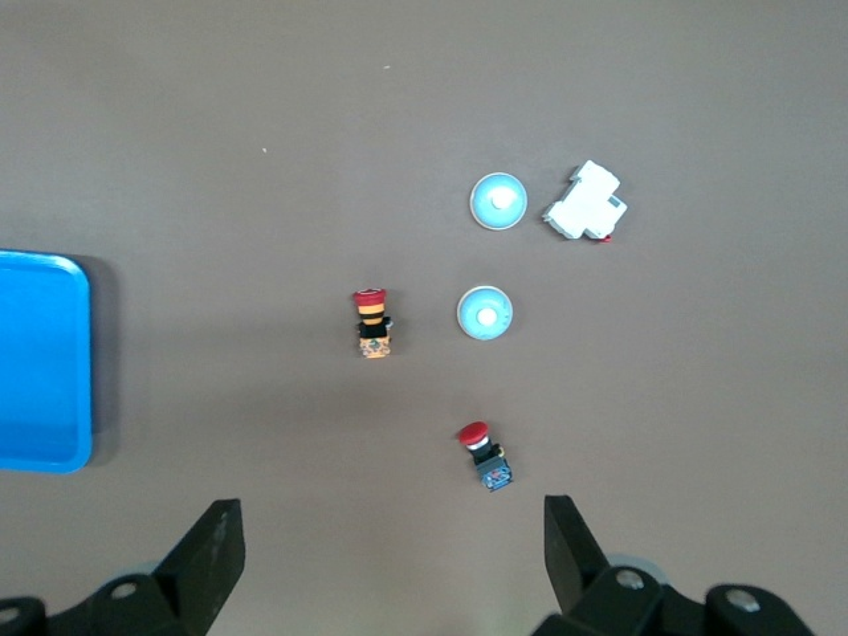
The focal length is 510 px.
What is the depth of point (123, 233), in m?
0.60
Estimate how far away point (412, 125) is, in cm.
58.1
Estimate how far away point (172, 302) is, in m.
0.61
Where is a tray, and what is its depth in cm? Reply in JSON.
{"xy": [45, 304], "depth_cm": 60.9}
